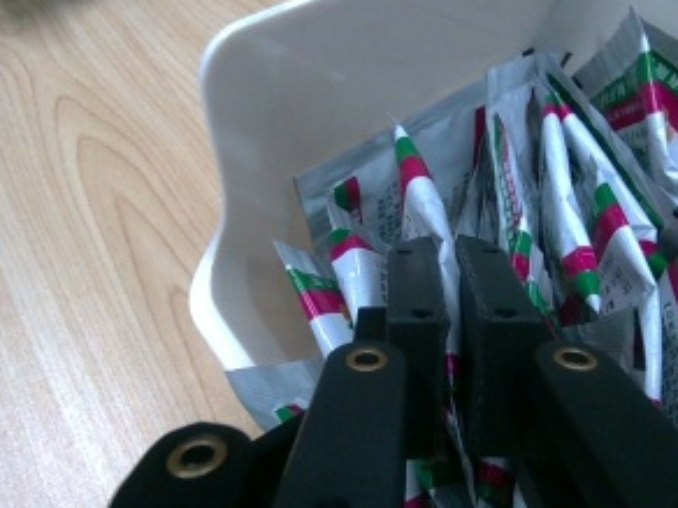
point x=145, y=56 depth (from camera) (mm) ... 259
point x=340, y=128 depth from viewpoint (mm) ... 120
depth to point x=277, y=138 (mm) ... 112
